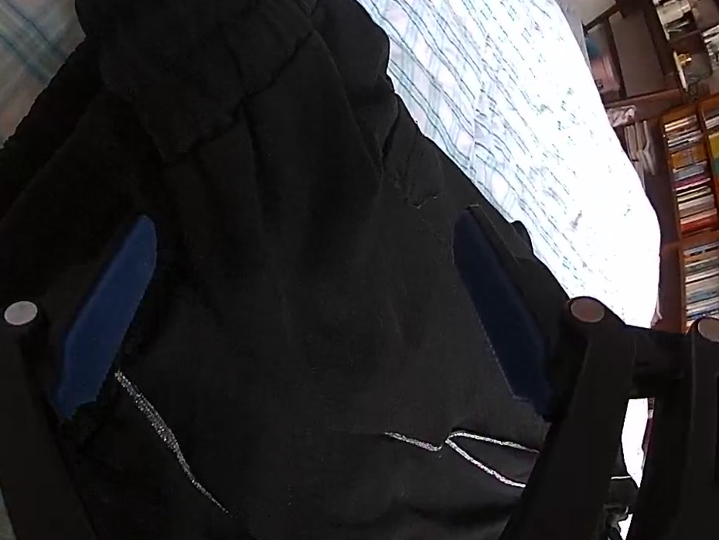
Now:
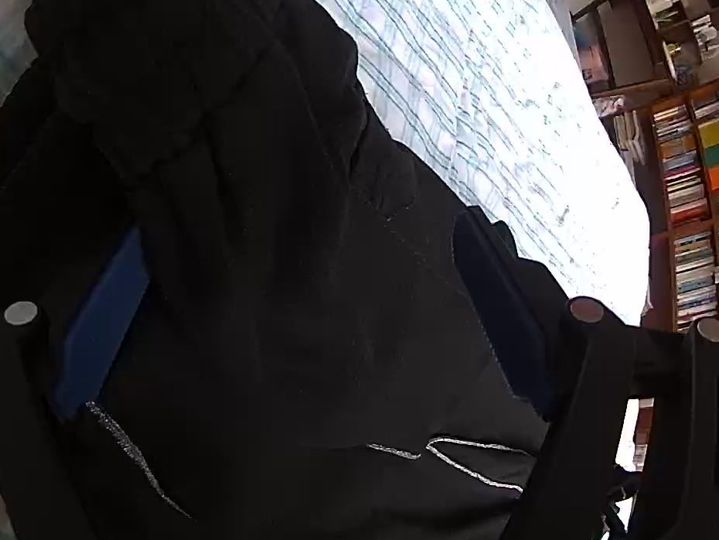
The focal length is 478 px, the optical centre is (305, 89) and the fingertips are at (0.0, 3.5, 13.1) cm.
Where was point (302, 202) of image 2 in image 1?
[336, 188]
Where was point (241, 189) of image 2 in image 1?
[280, 173]
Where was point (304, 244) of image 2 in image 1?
[337, 230]
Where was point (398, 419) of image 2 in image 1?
[421, 408]
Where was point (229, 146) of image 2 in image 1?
[270, 131]
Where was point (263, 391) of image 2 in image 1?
[294, 377]
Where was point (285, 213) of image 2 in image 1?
[320, 199]
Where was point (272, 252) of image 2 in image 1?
[307, 237]
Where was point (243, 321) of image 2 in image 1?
[278, 304]
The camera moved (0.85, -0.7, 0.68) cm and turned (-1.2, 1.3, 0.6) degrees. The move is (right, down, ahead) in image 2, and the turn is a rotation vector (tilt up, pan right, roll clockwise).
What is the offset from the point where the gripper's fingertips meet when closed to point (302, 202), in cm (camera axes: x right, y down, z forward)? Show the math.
Same point in image 1: (336, 188)
Lens distortion: small
Without the rotation = (336, 188) rotated by (1.2, -1.3, -0.6) degrees = (326, 177)
Shift in y = 177 - 202 = -25 px
Pixels from centre = 177 - 89 = 88 px
Depth = (focal length · move down - pixels from centre · move ahead) / shift = (478 · (-0.7) - 88 · 0.68) / (-25) = (-334.6 - 59.84) / (-25) = -394.44 / (-25) = 15.8 cm
Right of the camera = (x - centre x) · depth / focal length = (302 - 305) · 15.8 / 478 = -0.1 cm
Down from the camera = (y - centre y) · depth / focal length = (202 - 89) · 15.8 / 478 = 3.7 cm
From the fingertips = (right, down, depth) - fingertips = (-0.1, 3.7, 15.8) - (0.0, 3.5, 13.1) = (-0.1, 0.2, 2.7) cm
Is that point where the fingertips would close? no
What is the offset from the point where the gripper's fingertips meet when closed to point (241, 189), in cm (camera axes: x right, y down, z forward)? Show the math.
Same point in image 1: (280, 173)
Lens distortion: small
Without the rotation = (280, 173) rotated by (1.2, -1.3, -0.6) degrees = (270, 163)
Shift in x = 270 - 241 = 29 px
Pixels from centre = 270 - 305 = -35 px
Depth = (focal length · move right - pixels from centre · move ahead) / shift = (478 · 0.85 - (-35) · 0.68) / 29 = (406.3 - (-23.8)) / 29 = 430.1 / 29 = 14.8 cm
Right of the camera = (x - centre x) · depth / focal length = (241 - 305) · 14.8 / 478 = -2.0 cm
Down from the camera = (y - centre y) · depth / focal length = (189 - 89) · 14.8 / 478 = 3.1 cm
From the fingertips = (right, down, depth) - fingertips = (-2.0, 3.1, 14.8) - (0.0, 3.5, 13.1) = (-2.0, -0.4, 1.7) cm
Is that point where the fingertips would close? no
